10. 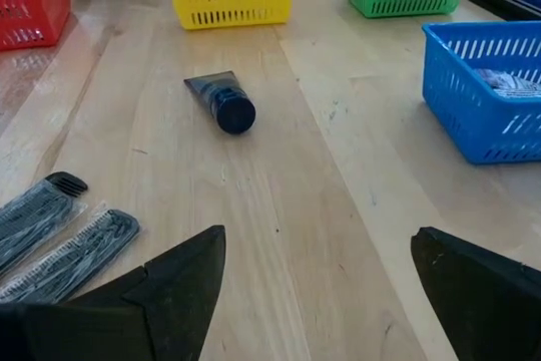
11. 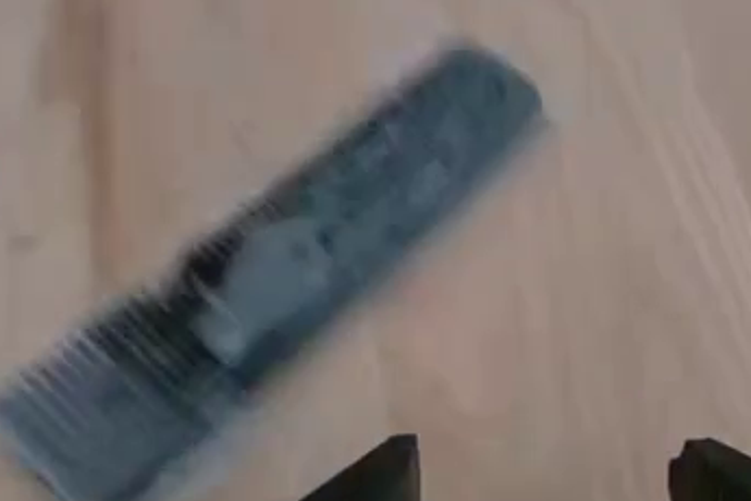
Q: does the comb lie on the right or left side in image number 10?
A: left
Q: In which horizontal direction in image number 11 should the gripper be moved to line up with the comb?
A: left
